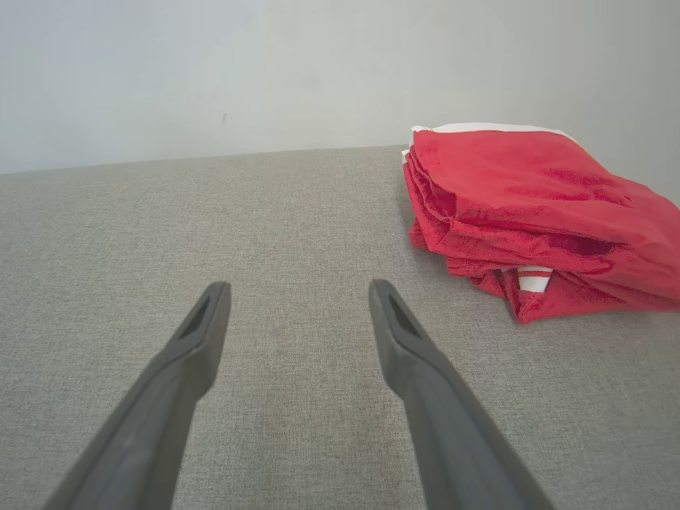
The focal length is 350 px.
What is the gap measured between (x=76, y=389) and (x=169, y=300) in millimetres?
78

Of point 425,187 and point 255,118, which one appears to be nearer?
point 425,187

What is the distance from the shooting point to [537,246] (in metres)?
0.212

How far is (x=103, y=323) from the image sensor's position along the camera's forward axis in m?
0.221

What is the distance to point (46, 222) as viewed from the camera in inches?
12.32

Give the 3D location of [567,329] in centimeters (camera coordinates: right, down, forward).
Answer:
(14.6, 4.8, 23.0)

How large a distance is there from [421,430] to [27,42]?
0.730 metres

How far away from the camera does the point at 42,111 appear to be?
542mm

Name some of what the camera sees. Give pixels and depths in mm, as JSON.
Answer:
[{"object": "garment", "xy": [537, 212], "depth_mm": 211}]

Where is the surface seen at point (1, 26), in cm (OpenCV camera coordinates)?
(-49.7, -34.0, 46.8)

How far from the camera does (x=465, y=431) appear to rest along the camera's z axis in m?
0.062

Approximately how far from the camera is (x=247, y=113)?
0.578 meters

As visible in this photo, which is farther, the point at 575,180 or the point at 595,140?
the point at 595,140

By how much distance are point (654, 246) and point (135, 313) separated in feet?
1.048

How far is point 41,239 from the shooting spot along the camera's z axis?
0.288m

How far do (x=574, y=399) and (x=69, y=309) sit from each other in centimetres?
33.0

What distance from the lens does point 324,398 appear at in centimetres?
19.0

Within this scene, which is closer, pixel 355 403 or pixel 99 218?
pixel 355 403
